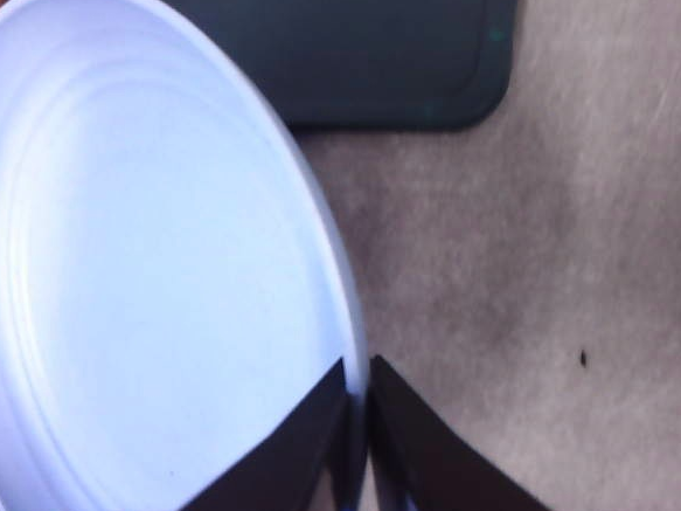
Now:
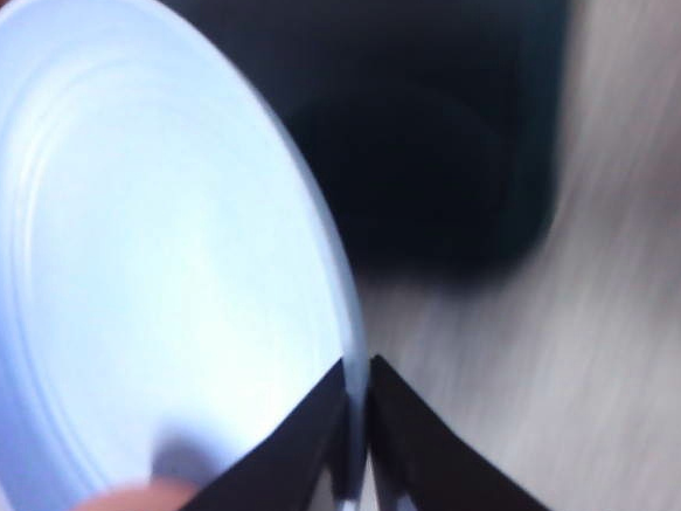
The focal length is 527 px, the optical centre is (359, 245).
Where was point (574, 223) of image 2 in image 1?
[523, 85]
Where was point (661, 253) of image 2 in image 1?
[579, 98]
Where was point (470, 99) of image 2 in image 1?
[458, 4]
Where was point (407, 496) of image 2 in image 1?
on the gripper
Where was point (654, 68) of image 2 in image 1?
out of view
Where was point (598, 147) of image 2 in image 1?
[541, 36]
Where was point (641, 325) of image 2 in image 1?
[565, 147]
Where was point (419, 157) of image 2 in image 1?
[417, 42]
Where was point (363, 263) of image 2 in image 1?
[363, 122]
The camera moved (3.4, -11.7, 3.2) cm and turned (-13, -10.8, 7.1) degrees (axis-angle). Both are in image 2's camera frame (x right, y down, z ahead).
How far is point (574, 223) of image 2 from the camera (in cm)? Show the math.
Match in image 1: (523, 85)
Lens distortion: small
With the camera's turn undone = (523, 85) rotated by (13, 10.8, -7.1) degrees = (633, -110)
Disparity in y = -110 − 223 = -333 px
Pixels from centre = -110 − 245 = -355 px
Depth = (focal length × move down − pixels from centre × move ahead) / disparity = (527 × (-11.7) − (-355) × 3.2) / (-333) = (-6165.9 − (-1136)) / (-333) = -5029.9 / (-333) = 15.1 cm
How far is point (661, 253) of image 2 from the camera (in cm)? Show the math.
Match in image 1: (579, 98)
Lens distortion: small
With the camera's turn undone = (579, 98) rotated by (13, 10.8, -7.1) degrees = (707, -108)
Disparity in y = -108 − 253 = -361 px
Pixels from centre = -108 − 245 = -353 px
Depth = (focal length × move down − pixels from centre × move ahead) / disparity = (527 × (-11.7) − (-353) × 3.2) / (-361) = (-6165.9 − (-1129.6)) / (-361) = -5036.3 / (-361) = 14.0 cm
